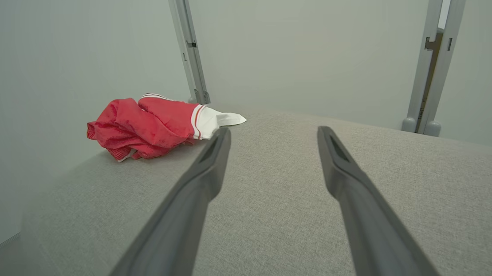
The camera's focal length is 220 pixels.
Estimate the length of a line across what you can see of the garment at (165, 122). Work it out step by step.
Actual span ~ 26.8 cm
Endpoints: (88, 137), (221, 112)
Span in the image = sqrt((221 - 88)**2 + (137 - 112)**2) = 135 px
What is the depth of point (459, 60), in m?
0.61
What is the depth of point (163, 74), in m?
0.96
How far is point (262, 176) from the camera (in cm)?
33.5
